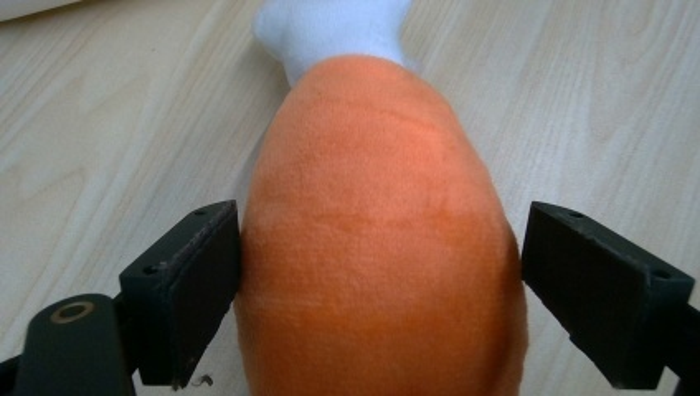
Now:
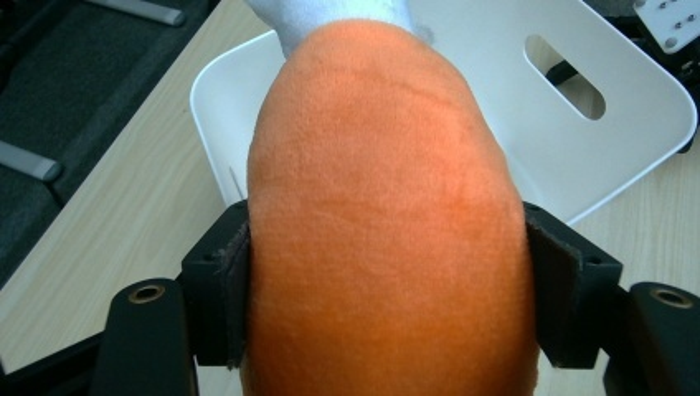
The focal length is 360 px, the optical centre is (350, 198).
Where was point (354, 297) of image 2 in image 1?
moved
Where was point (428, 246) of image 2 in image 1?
moved
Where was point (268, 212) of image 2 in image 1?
moved
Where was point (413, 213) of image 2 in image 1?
moved
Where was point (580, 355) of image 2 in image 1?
on the gripper
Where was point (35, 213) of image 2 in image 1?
out of view
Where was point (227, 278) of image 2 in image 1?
on the gripper
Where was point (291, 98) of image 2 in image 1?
moved
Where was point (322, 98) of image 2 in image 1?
moved
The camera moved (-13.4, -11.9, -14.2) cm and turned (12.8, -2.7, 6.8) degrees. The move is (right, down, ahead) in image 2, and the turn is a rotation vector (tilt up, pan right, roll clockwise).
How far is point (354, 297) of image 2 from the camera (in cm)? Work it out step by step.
Same point in image 1: it moved, so can't triangulate
Depth by eye ~ 6.5 cm
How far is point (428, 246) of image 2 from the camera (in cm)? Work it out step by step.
Same point in image 1: it moved, so can't triangulate
Depth by eye ~ 6.9 cm
